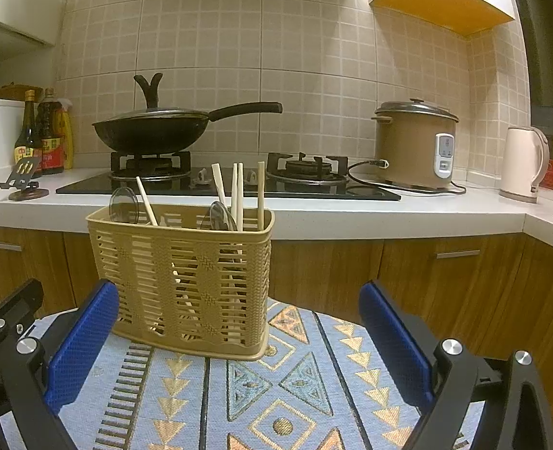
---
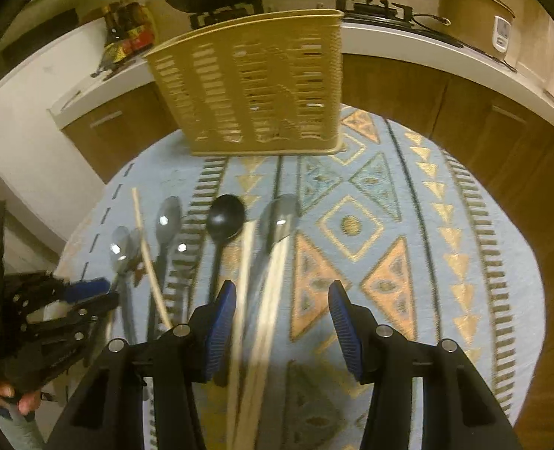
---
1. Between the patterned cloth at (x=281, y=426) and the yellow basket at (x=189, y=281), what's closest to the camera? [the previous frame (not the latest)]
the patterned cloth
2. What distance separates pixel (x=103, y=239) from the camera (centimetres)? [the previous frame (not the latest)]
25.7 cm
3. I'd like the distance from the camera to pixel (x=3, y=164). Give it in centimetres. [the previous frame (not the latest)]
59.4 cm
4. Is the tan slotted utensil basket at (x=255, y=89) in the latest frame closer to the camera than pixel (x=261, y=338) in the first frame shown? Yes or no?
yes
